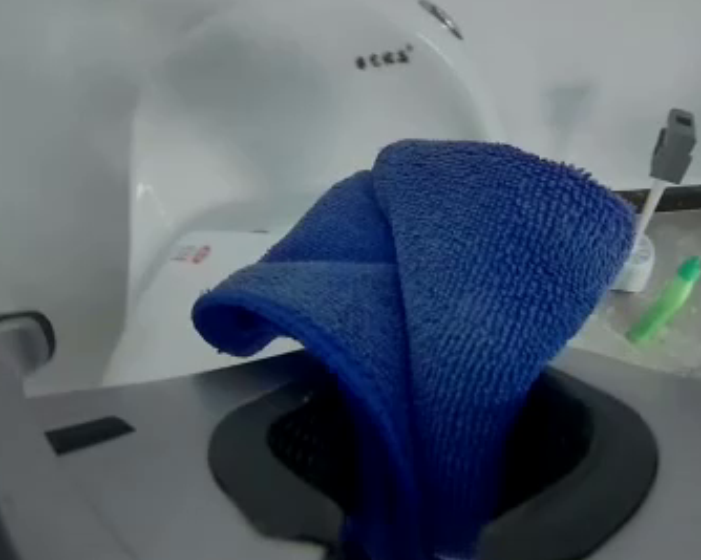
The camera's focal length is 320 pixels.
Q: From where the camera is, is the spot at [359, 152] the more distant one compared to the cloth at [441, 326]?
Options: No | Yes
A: Yes
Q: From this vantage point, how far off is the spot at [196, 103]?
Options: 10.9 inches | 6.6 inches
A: 10.9 inches
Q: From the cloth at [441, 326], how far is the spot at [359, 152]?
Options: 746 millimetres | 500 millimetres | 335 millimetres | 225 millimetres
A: 225 millimetres
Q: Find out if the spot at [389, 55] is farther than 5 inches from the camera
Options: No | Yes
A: Yes
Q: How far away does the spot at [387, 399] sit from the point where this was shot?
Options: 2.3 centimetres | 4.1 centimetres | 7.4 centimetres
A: 7.4 centimetres
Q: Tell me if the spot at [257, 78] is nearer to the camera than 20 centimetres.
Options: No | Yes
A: No
